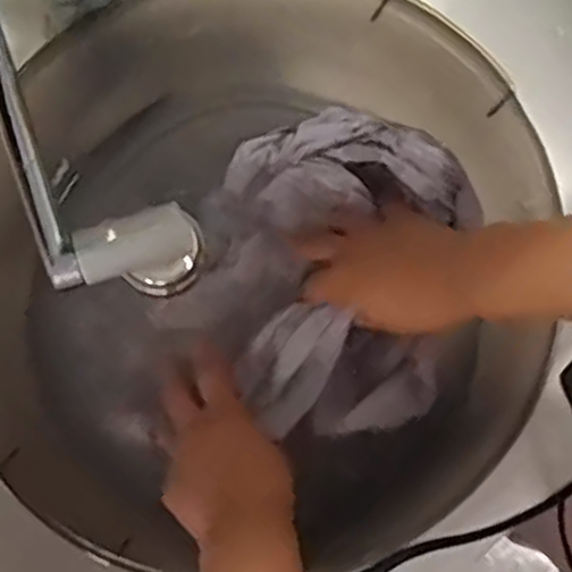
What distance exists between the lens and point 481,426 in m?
0.522

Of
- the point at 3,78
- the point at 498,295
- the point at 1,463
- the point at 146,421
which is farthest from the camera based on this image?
the point at 146,421

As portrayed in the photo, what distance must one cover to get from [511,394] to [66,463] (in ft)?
0.951

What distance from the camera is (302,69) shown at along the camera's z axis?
0.546 meters

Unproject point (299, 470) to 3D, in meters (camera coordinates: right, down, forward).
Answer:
(0.009, 0.122, 0.531)

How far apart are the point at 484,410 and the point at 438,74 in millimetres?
218

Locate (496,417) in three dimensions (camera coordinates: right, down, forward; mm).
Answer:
(137, 85, 520)

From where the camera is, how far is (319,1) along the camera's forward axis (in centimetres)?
46.3

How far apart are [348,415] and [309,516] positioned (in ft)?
0.236

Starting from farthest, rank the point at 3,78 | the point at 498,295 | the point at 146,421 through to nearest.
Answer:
the point at 146,421
the point at 498,295
the point at 3,78

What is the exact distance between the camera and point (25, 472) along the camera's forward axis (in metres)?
0.496

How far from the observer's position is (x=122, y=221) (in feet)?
1.261

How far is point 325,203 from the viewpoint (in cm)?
56.6

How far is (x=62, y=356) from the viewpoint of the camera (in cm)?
54.0

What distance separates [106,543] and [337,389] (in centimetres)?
18.0

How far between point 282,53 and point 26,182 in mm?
221

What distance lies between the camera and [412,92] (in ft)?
1.712

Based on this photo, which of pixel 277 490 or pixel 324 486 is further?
pixel 324 486

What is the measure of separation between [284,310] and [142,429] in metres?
0.128

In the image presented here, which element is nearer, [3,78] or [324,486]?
[3,78]

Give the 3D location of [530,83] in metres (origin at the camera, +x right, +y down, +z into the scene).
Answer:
(0.188, -0.156, 0.611)

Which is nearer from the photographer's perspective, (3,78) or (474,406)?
(3,78)

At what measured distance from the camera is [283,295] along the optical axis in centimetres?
55.8
